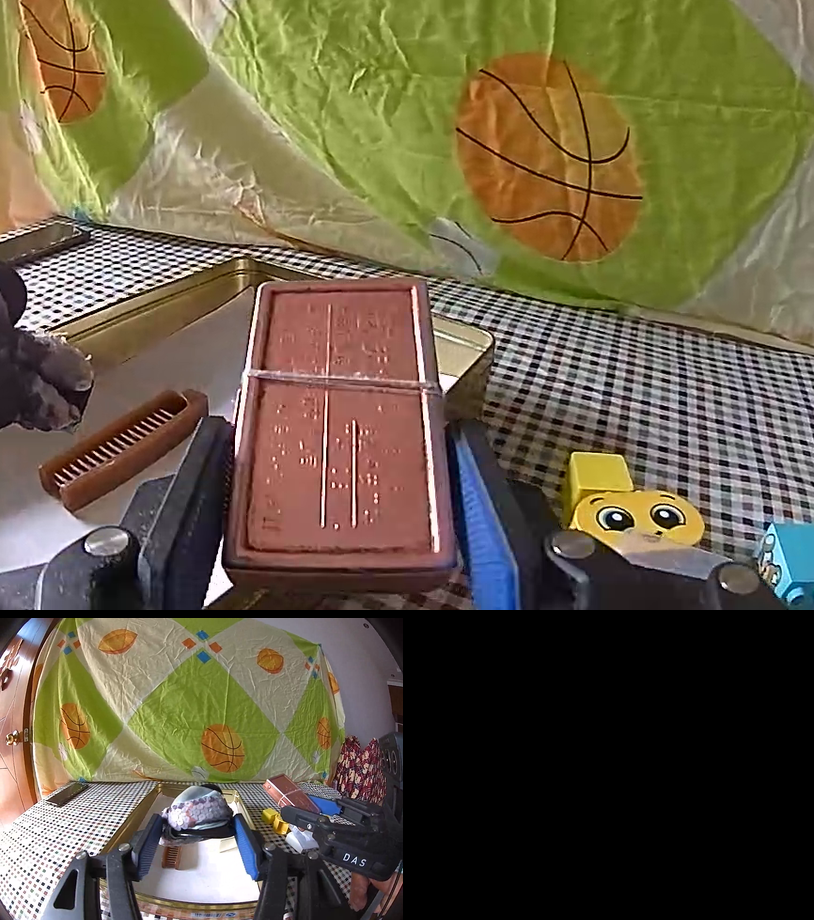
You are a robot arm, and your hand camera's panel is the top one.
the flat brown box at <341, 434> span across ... 1.6 inches
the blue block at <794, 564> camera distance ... 6.4 inches
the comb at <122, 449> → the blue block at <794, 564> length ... 12.2 inches
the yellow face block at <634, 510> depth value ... 8.2 inches
